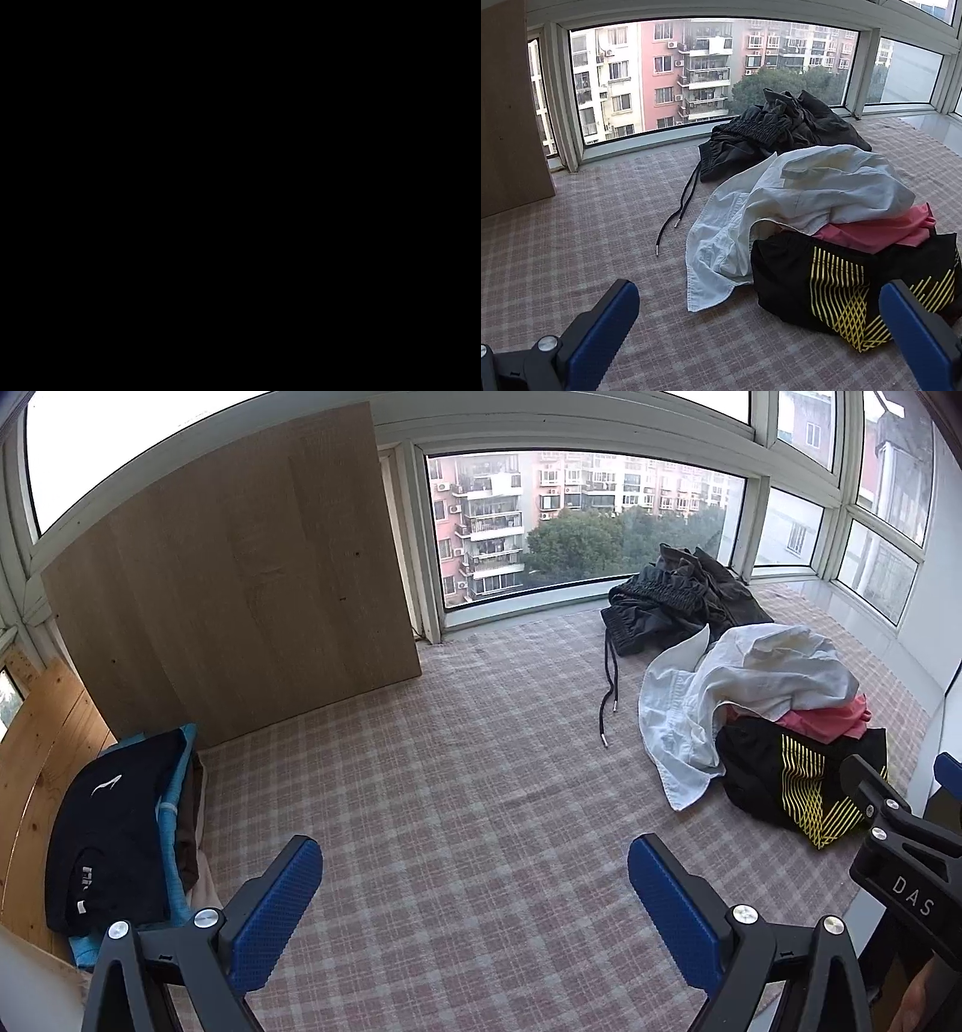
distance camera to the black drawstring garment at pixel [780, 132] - 617 millimetres.
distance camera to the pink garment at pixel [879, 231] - 349 millimetres.
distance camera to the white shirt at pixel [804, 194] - 384 millimetres.
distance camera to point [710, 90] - 716 millimetres.
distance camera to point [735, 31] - 640 millimetres.
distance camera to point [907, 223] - 350 millimetres.
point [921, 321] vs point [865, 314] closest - Point [921, 321].
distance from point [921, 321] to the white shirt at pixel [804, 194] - 325 millimetres.
